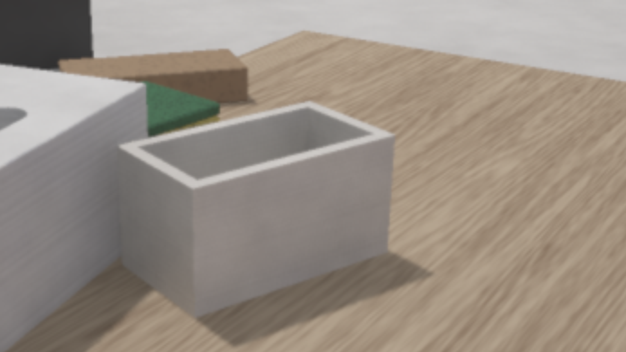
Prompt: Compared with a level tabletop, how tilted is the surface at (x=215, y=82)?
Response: 90 degrees

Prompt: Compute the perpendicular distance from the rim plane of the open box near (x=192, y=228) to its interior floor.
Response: 1.7 in

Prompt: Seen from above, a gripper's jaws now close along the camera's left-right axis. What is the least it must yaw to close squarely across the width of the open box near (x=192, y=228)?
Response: 50 degrees

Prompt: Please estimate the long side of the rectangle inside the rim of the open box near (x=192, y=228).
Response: 3.2 in

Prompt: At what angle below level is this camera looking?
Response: 22 degrees

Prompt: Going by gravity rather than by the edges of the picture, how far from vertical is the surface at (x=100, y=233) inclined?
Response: 0 degrees

